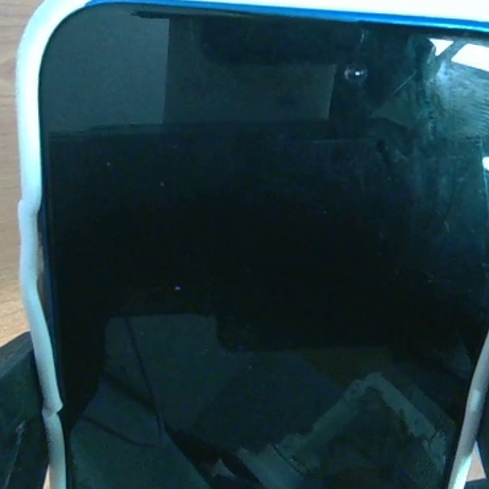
(1) Say whether the phone @ x=284, y=179 is less than 1.6 cm from the pincer tips.
Solution: nope
